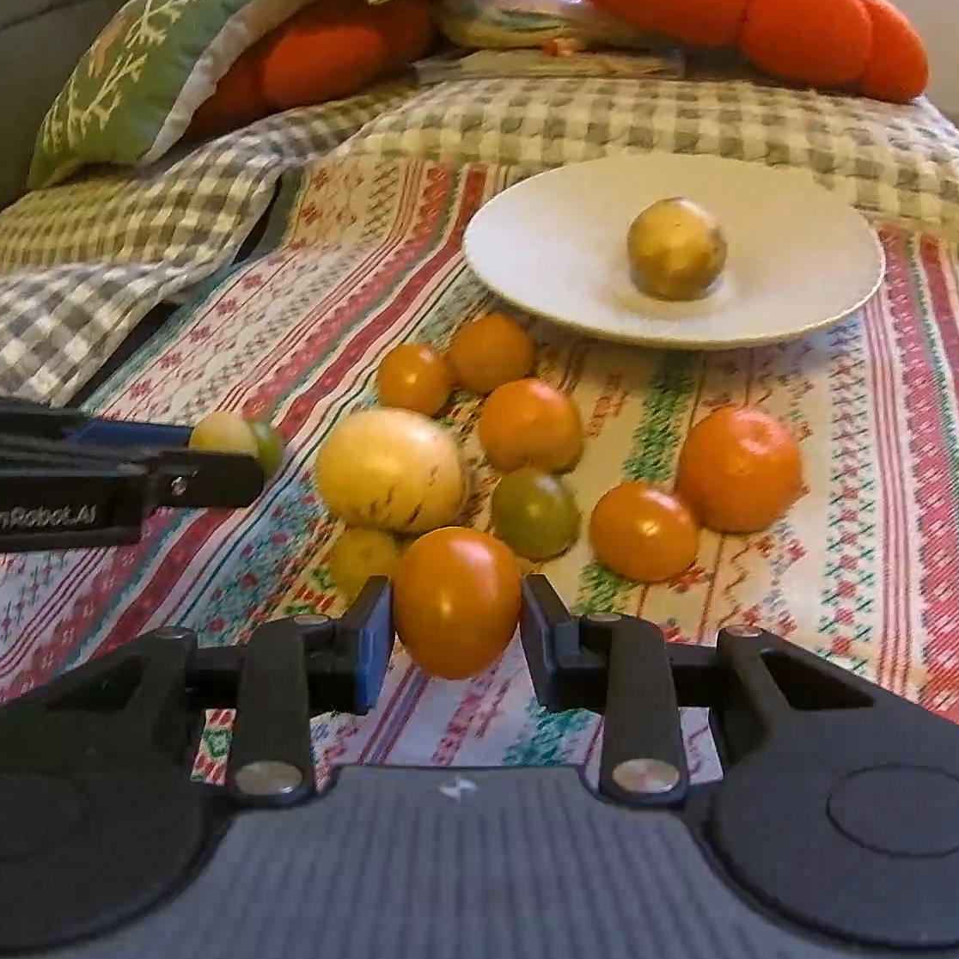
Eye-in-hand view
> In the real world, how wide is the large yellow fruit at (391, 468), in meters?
Looks like 0.052 m.
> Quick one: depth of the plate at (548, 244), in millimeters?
Maybe 339 mm.
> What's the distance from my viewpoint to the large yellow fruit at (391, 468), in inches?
About 8.2 in.
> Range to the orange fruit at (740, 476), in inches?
I'd estimate 7.6 in.
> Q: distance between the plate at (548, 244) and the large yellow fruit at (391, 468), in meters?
My estimate is 0.191 m.
